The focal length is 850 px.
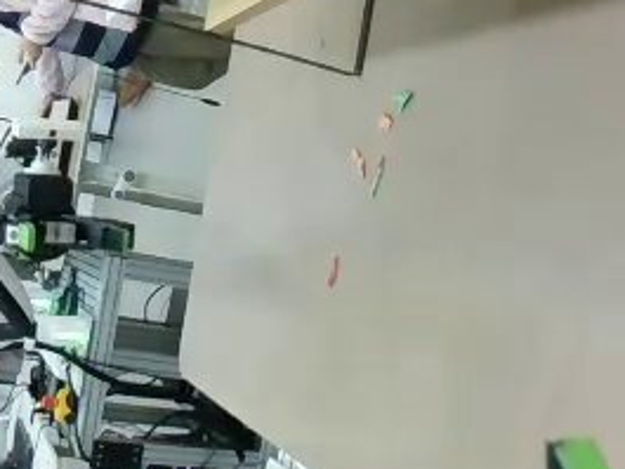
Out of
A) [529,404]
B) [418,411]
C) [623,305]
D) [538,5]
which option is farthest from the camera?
[418,411]

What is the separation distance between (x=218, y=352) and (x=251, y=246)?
144 millimetres

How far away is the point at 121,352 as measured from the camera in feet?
8.172

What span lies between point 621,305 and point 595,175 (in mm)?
84

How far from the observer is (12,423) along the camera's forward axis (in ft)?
10.356

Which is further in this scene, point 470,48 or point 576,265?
point 470,48

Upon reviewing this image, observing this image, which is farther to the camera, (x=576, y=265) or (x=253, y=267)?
(x=253, y=267)

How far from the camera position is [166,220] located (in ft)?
11.412

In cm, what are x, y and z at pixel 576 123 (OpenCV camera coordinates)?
(17.0, -7.1, 52.6)

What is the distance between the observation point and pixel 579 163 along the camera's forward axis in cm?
51.8

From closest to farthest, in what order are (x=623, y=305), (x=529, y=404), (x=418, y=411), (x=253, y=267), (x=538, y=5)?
(x=623, y=305), (x=529, y=404), (x=538, y=5), (x=418, y=411), (x=253, y=267)

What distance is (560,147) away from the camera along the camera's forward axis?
1.763 ft

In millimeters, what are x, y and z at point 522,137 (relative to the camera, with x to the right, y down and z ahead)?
(145, -66, 574)

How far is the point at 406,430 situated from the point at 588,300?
209mm

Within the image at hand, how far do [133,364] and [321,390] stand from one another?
1.789 meters

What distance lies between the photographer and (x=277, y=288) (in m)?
0.910

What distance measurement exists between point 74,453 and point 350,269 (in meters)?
1.872

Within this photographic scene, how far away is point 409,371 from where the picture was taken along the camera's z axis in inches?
25.86

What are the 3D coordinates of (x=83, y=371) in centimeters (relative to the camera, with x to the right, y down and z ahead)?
(-65.2, 39.3, 235.3)

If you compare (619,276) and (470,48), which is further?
(470,48)

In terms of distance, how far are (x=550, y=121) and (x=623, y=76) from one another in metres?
0.071

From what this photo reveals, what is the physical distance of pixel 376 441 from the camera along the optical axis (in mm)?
681

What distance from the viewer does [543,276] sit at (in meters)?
0.533
